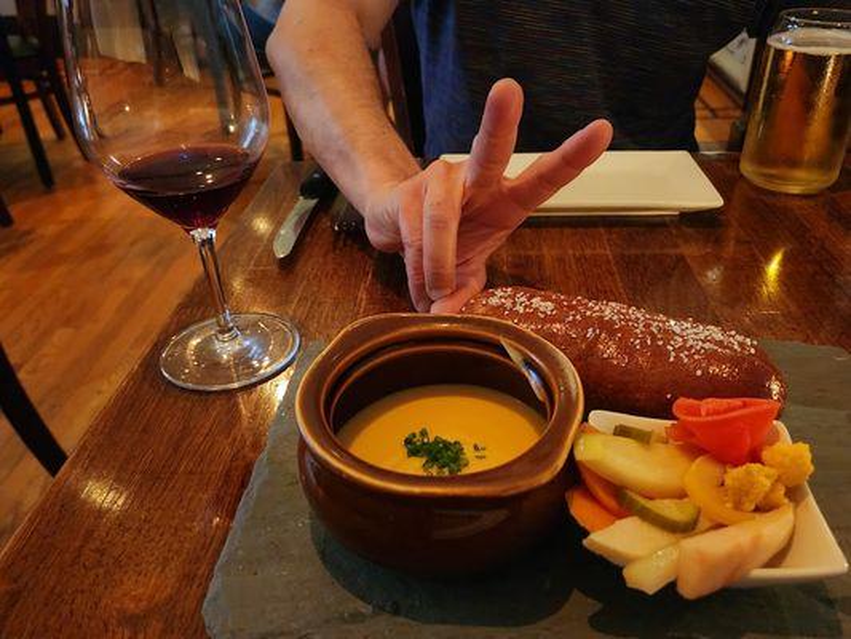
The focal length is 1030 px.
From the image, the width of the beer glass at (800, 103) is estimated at 2.9 in.
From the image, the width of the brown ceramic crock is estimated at 4.8 in.
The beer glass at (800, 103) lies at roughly 29.7 in from the camera.
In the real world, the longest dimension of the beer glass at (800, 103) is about 5.4 in.
